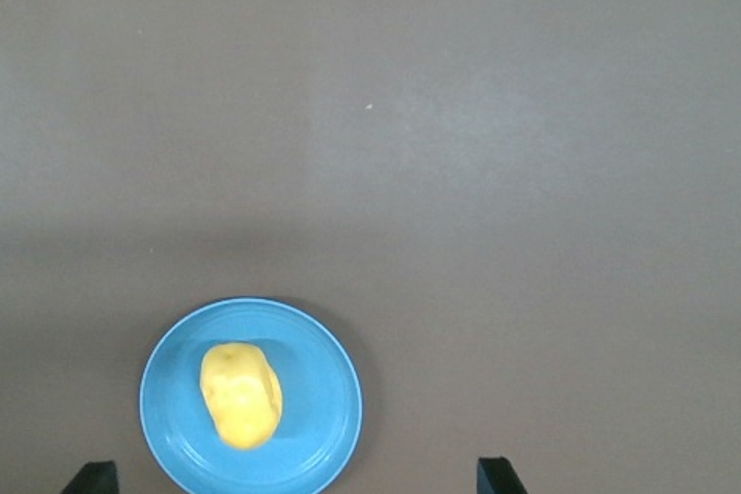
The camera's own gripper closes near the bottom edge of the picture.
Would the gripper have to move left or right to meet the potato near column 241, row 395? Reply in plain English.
I'm going with left.
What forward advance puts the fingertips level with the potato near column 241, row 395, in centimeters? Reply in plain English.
33 centimetres.
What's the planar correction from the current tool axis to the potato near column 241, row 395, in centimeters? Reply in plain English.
It's 7 centimetres to the left and 10 centimetres down in the gripper's frame.
